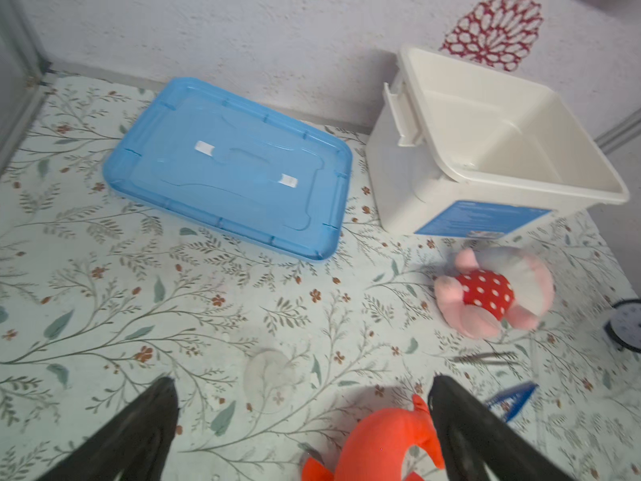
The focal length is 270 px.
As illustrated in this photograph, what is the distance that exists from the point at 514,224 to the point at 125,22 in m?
0.683

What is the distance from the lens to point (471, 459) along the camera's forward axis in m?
0.073

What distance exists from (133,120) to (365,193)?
39.2cm

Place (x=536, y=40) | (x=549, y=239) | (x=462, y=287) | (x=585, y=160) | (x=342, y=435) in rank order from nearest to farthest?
(x=342, y=435) → (x=462, y=287) → (x=585, y=160) → (x=536, y=40) → (x=549, y=239)

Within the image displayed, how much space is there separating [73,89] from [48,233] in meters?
0.238

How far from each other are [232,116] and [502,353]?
1.858 ft

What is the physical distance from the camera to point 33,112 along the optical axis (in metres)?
0.366

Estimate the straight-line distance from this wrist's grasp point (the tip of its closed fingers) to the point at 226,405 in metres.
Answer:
0.246

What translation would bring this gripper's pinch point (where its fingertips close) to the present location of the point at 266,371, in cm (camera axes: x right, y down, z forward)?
(-5.9, 9.4, 22.0)

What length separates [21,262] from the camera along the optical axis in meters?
0.282

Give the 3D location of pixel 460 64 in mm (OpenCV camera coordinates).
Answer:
(217, -258, 432)

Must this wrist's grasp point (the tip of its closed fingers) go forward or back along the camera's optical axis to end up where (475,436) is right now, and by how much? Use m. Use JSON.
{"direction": "back", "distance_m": 0.020}

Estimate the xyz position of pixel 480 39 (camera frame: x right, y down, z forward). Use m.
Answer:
(0.278, -0.328, 0.481)

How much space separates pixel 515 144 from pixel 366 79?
12.24 inches

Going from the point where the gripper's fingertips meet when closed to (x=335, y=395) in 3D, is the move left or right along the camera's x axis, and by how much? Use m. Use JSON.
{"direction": "right", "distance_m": 0.022}

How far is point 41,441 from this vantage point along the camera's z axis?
0.760 feet

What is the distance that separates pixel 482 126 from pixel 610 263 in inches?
16.30

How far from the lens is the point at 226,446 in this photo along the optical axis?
273 mm

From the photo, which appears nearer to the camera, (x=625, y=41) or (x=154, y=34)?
(x=154, y=34)

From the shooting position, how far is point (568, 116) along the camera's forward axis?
0.467 metres

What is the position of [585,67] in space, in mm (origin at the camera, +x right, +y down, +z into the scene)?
(511, -312, 547)

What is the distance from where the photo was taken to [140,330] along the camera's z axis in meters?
0.292

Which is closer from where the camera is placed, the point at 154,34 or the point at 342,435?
the point at 342,435

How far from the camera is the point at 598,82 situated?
57.7 cm

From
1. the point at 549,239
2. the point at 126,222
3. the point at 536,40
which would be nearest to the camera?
the point at 126,222

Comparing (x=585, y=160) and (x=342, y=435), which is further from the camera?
(x=585, y=160)

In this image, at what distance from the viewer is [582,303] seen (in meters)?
0.534
